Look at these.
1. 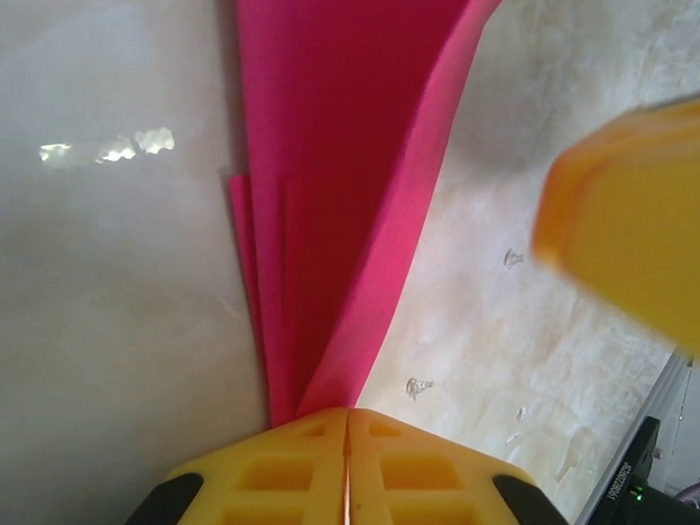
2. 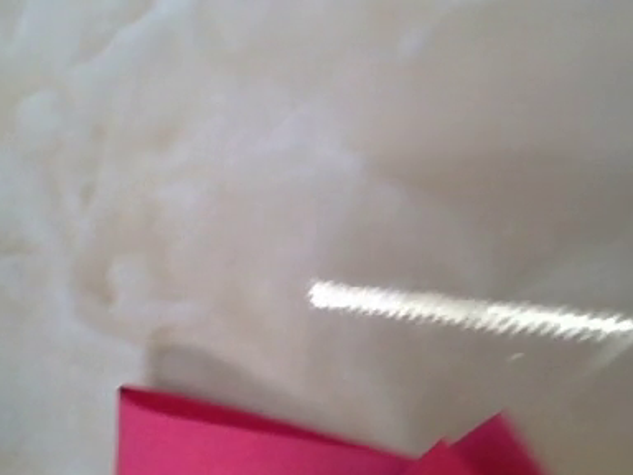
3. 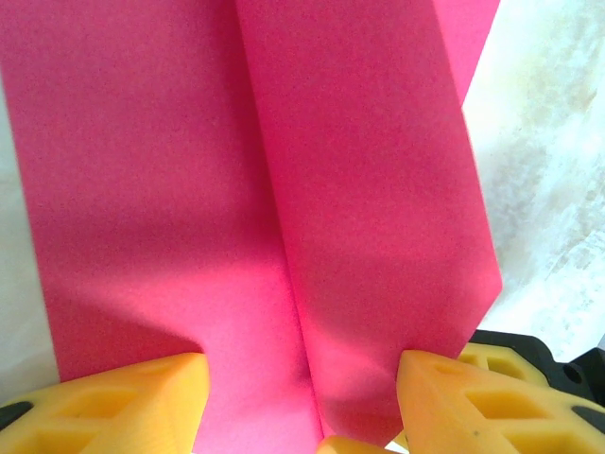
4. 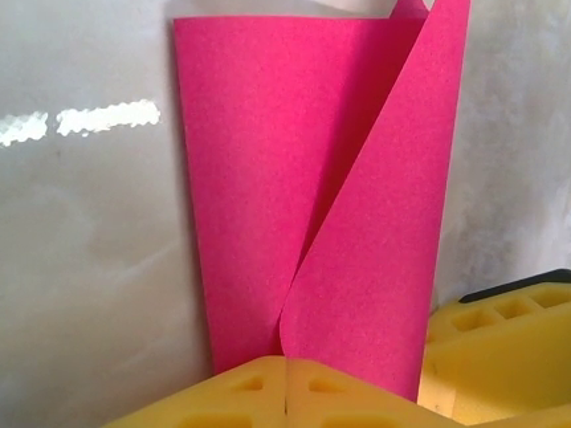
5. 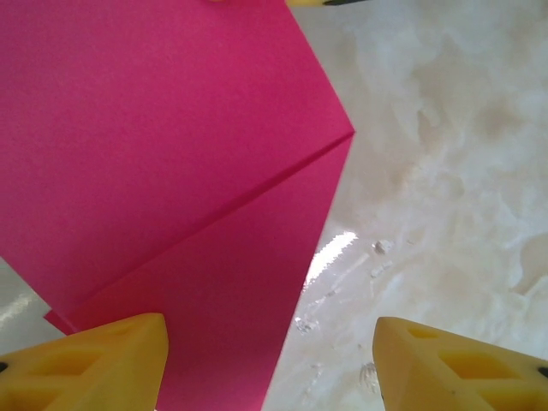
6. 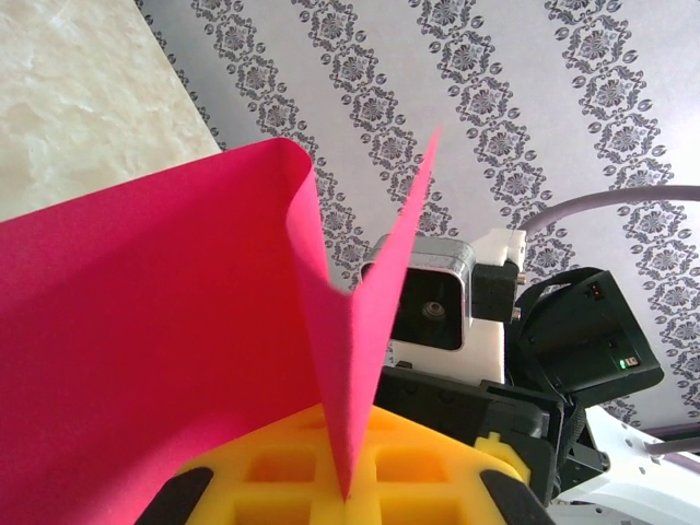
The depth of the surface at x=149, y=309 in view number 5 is 96 mm.
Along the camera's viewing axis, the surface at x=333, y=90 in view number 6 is 596 mm out.
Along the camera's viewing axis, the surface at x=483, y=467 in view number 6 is 64 mm out.
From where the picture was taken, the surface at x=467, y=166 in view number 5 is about 158 mm away.
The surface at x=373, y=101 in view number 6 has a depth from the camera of 591 mm.
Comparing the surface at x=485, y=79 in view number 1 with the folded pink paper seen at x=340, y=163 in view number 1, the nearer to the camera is the folded pink paper seen at x=340, y=163 in view number 1.
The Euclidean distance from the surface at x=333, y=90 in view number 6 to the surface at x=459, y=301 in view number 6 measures 519 mm.
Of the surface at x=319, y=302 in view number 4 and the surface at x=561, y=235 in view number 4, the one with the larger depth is the surface at x=561, y=235 in view number 4.
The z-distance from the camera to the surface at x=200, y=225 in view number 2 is 119 mm.
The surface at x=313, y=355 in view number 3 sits 99 mm from the camera.
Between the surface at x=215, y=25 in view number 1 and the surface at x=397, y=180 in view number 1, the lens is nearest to the surface at x=215, y=25 in view number 1.
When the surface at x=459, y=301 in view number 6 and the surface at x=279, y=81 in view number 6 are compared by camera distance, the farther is the surface at x=279, y=81 in view number 6.
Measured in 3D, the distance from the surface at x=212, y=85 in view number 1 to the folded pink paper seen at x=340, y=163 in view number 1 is 24 mm.
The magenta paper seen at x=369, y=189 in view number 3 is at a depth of 78 mm.
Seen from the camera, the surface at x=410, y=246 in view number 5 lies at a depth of 150 mm.
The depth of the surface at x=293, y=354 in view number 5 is 134 mm.
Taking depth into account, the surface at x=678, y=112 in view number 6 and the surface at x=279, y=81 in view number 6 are 515 mm apart.
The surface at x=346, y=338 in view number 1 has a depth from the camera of 85 mm.
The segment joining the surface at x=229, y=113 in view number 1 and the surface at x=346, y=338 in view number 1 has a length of 45 mm.
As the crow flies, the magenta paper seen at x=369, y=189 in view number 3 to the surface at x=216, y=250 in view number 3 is 34 mm.
